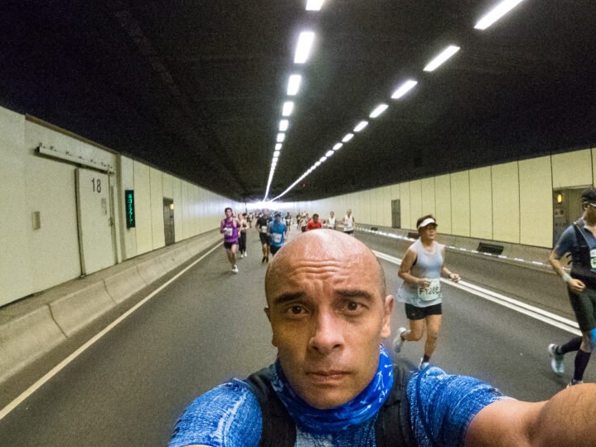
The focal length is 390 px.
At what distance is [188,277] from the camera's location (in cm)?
1577

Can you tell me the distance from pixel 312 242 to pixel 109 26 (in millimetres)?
7123

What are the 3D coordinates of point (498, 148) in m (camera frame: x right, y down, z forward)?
(8.48, -3.07, 16.73)

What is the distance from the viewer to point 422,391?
161cm

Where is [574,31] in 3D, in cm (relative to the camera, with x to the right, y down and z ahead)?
(518, -356, 763)

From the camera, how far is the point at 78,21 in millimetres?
6597

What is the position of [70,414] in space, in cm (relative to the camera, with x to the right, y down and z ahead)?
(-275, 231, 448)

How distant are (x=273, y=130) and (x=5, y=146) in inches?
496

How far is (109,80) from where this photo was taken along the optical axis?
9.18 m

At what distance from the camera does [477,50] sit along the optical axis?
8886 millimetres

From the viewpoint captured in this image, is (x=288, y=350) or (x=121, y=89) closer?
(x=288, y=350)

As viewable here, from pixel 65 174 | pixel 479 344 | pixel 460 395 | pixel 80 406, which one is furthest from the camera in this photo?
pixel 65 174

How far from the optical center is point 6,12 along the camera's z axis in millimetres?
5676

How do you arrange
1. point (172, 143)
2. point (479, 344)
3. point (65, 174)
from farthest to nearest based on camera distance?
point (172, 143)
point (65, 174)
point (479, 344)

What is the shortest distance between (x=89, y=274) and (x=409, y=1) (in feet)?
37.2

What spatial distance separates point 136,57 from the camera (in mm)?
8450

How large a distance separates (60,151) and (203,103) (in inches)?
176

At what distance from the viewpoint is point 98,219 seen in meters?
13.4

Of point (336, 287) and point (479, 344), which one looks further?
point (479, 344)

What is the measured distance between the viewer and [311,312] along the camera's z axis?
163cm

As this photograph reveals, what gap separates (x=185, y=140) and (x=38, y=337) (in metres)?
13.0

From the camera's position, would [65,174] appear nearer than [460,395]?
No

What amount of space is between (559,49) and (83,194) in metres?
13.1
